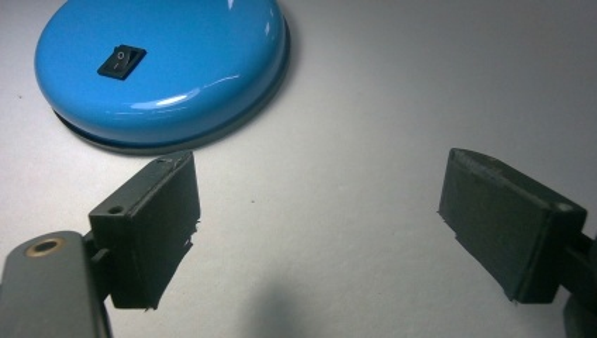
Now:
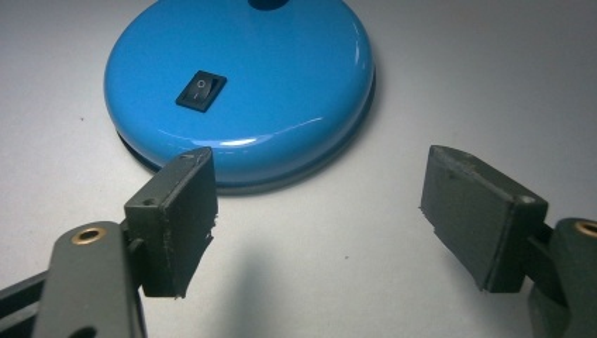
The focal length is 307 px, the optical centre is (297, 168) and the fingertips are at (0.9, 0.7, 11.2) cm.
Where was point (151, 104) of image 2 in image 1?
[76, 77]
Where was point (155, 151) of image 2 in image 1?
[82, 117]
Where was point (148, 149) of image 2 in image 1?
[77, 117]
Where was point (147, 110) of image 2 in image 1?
[73, 82]
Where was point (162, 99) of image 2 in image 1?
[86, 71]
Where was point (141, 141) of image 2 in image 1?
[70, 111]
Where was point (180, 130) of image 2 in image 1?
[104, 97]
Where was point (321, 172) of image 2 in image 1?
[244, 128]
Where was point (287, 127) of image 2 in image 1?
[202, 86]
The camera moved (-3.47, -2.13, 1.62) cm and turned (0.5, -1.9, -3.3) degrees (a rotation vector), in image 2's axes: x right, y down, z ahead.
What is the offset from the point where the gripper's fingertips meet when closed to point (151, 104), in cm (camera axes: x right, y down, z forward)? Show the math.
Same point in image 1: (76, 77)
Lens distortion: small
Corrected for the turn = (76, 77) rotated by (-0.5, 1.9, 3.3) degrees = (97, 70)
Shift in x = 97 - 151 = -54 px
Pixels from centre = 97 - 297 = -200 px
Depth = (focal length * move right - pixels from centre * move ahead) / shift = (307 * (-3.47) - (-200) * 1.62) / (-54) = (-1065.29 - (-324)) / (-54) = -741.29 / (-54) = 13.7 cm
Right of the camera = (x - centre x) * depth / focal length = (151 - 297) * 13.7 / 307 = -6.5 cm
Down from the camera = (y - centre y) * depth / focal length = (104 - 168) * 13.7 / 307 = -2.9 cm
Offset = (right, down, depth) - fingertips = (-6.5, -2.9, 13.7) - (0.9, 0.7, 11.2) = (-7.4, -3.6, 2.5) cm
Between the fingers? no
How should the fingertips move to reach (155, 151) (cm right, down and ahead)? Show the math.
Same point in image 1: (82, 117)
Lens distortion: small
Corrected for the turn = (82, 117) rotated by (-0.5, 1.9, 3.3) degrees = (100, 109)
Shift in x = 100 - 155 = -55 px
Pixels from centre = 100 - 297 = -197 px
Depth = (focal length * move right - pixels from centre * move ahead) / shift = (307 * (-3.47) - (-197) * 1.62) / (-55) = (-1065.29 - (-319.14)) / (-55) = -746.15 / (-55) = 13.6 cm
Right of the camera = (x - centre x) * depth / focal length = (155 - 297) * 13.6 / 307 = -6.3 cm
Down from the camera = (y - centre y) * depth / focal length = (151 - 168) * 13.6 / 307 = -0.8 cm
Offset = (right, down, depth) - fingertips = (-6.3, -0.8, 13.6) - (0.9, 0.7, 11.2) = (-7.2, -1.5, 2.4) cm
Between the fingers? no
